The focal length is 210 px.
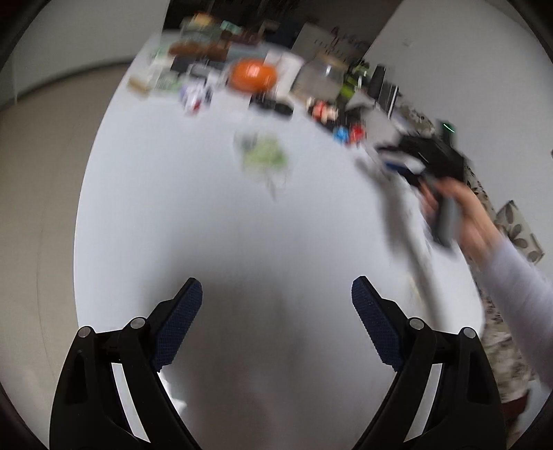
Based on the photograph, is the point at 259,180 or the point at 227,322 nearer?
the point at 227,322

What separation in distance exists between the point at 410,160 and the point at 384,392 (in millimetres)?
398

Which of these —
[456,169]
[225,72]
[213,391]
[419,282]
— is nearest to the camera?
[213,391]

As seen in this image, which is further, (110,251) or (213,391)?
(110,251)

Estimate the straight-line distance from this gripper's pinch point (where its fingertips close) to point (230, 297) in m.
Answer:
0.074

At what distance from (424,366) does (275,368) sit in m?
0.150

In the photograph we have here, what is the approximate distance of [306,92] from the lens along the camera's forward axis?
19.06 inches

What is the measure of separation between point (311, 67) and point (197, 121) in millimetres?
351

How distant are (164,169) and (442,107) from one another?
183.2cm

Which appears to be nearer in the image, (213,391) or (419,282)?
(213,391)

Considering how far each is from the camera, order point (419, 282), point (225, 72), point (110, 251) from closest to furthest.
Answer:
point (110, 251)
point (419, 282)
point (225, 72)

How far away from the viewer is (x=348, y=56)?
2680mm

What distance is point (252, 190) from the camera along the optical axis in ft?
0.845

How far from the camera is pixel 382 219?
0.337 metres

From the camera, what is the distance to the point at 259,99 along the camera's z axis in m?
0.372

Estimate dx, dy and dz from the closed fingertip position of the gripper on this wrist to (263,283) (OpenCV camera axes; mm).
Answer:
(-14, 22, 71)

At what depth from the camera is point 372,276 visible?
260 mm

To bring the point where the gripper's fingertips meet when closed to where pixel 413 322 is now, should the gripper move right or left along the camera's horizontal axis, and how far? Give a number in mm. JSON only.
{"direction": "right", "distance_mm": 55}

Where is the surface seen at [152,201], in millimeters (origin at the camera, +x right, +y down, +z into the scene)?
(-135, -25, 198)

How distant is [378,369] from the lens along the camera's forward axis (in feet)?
0.617

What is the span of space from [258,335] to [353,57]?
4.171 metres

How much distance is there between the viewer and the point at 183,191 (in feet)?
0.721

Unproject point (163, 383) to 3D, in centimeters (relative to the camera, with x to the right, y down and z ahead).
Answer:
(-9.3, 12.8, 11.7)

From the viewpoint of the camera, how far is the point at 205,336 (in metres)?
0.154

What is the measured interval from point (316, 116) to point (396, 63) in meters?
1.838

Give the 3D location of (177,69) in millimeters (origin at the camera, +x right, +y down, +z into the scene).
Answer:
(-228, -349, 344)

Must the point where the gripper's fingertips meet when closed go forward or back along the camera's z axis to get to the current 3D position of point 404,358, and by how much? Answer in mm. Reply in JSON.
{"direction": "back", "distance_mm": 76}
